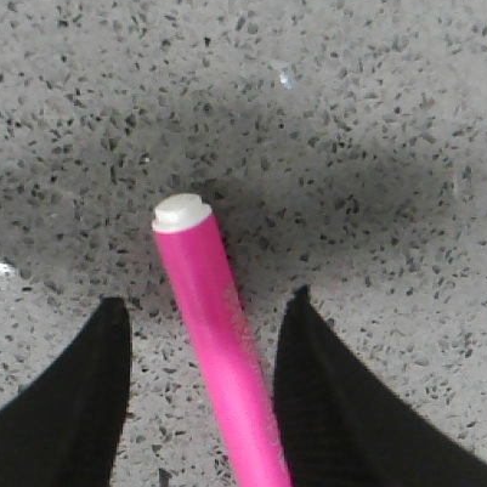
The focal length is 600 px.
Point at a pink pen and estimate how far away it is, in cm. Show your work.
Position in the image: (186, 227)
Edges: (197, 352), (252, 335)
Apparent span = √((252 - 197)² + (352 - 335)²) = 58 px
True span ≈ 1.5 cm
Depth = focal length · true span / apparent span = 600 · 1.5 / 58 = 15.5 cm
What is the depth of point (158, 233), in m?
0.145
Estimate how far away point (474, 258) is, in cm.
17.1
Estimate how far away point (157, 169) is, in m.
0.153
